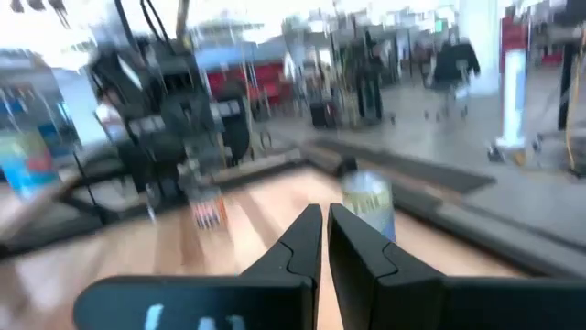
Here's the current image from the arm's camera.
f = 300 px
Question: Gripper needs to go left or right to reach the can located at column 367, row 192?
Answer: right

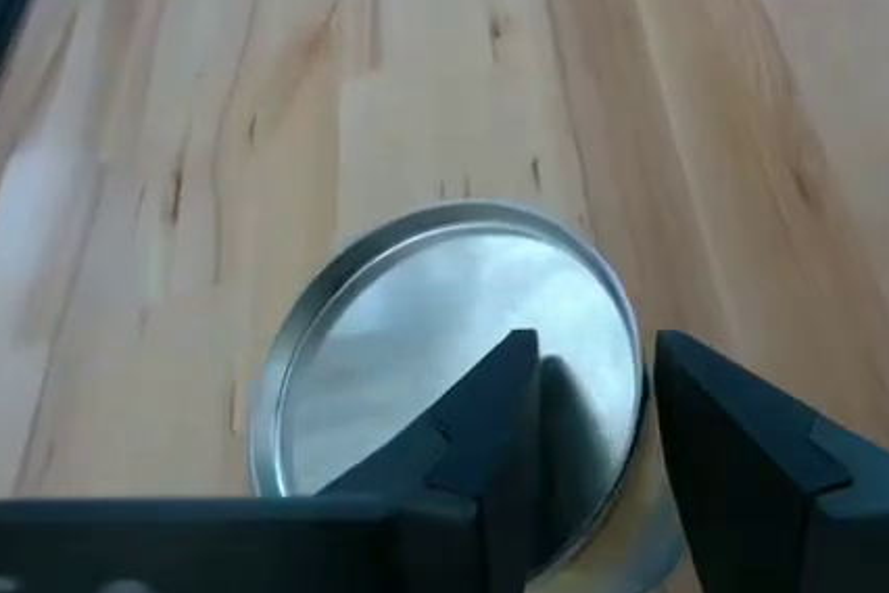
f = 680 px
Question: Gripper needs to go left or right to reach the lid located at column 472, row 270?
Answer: left

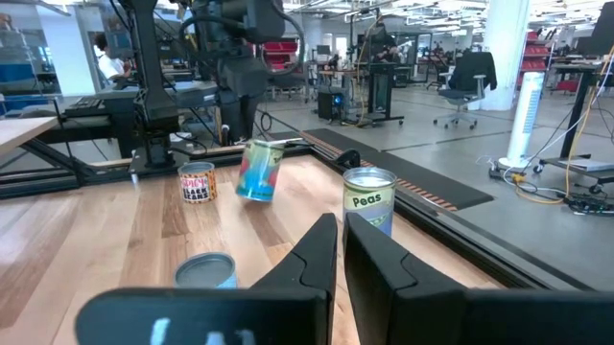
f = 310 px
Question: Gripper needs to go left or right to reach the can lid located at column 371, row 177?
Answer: right

